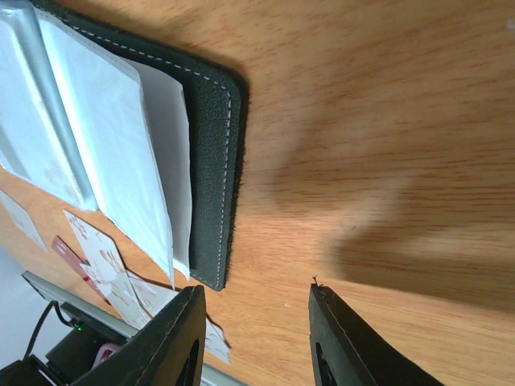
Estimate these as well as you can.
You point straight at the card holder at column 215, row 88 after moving ten millimetres left and sixty-one millimetres up.
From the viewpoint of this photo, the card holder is seventy-seven millimetres away.
